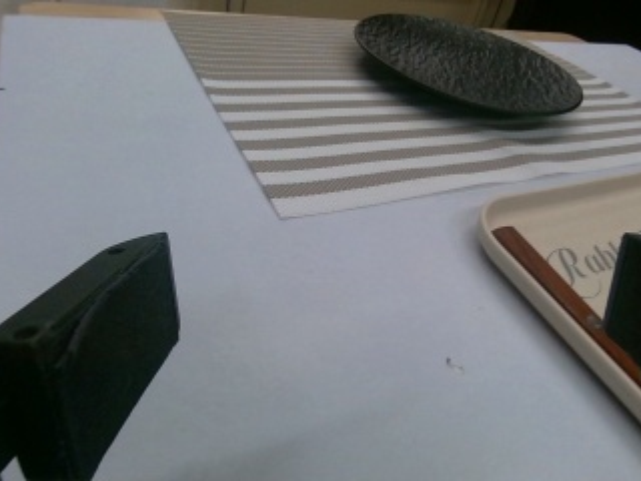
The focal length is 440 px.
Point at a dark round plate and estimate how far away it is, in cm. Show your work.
Position in the image: (473, 65)
Opposite edges: (357, 28), (580, 102)
Apparent size = √((580 − 357)² + (102 − 28)²) = 235 px
Real size ≈ 20.2 cm
Distance from the camera = focal length × real size / apparent size = 440 × 20.2 / 235 = 37.8 cm
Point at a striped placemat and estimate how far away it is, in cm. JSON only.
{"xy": [351, 141], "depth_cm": 28.0}
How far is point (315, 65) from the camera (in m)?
0.361
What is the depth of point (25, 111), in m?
0.234
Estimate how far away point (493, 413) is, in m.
0.158
